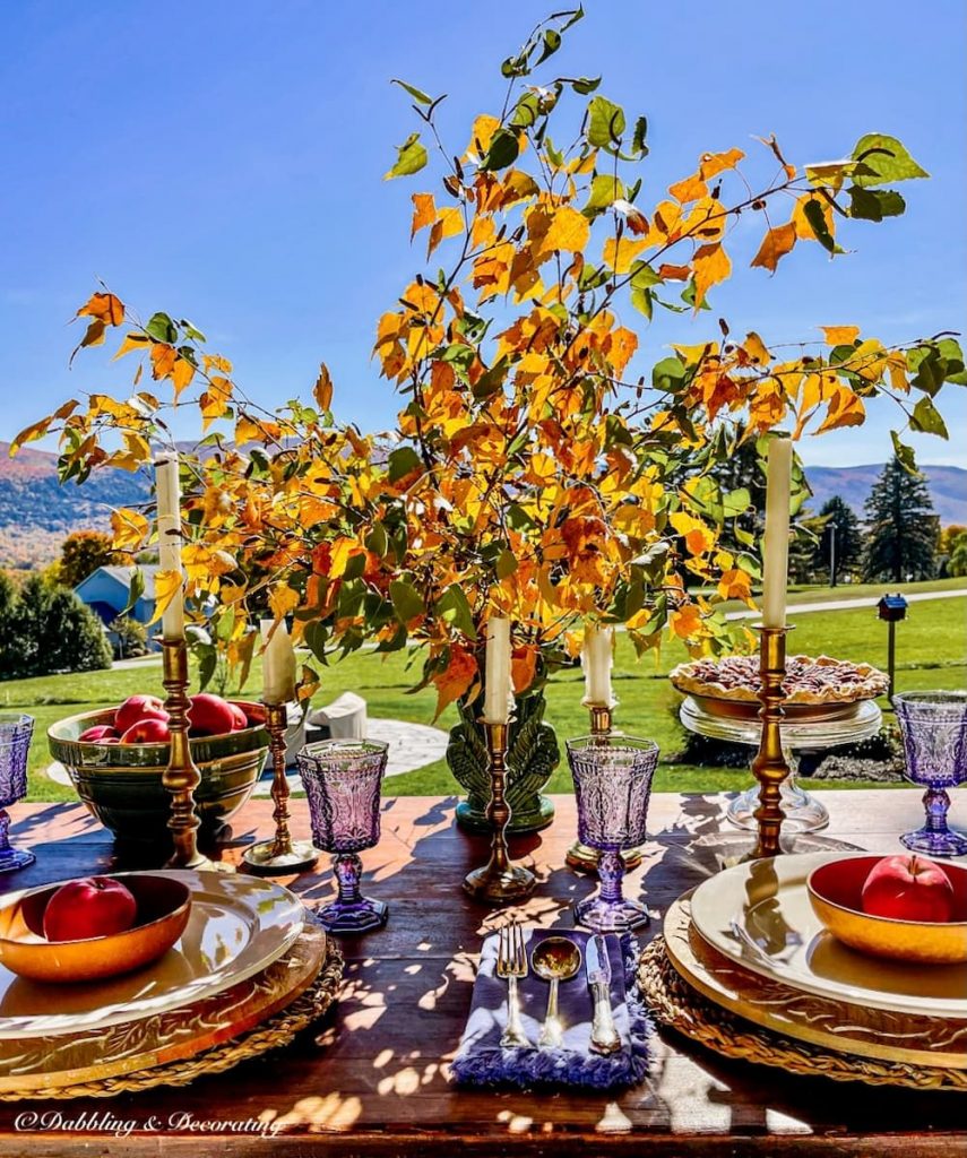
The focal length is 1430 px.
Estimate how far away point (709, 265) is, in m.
1.134
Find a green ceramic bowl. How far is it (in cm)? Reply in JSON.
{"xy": [143, 770], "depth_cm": 142.4}
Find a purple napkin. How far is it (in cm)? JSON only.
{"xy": [573, 1017], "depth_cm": 106.8}
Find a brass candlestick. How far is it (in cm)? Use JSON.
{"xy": [770, 741], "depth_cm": 131.9}
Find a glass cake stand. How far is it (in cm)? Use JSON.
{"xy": [792, 742], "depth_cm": 161.1}
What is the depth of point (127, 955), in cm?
108.3
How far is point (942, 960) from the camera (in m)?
1.062
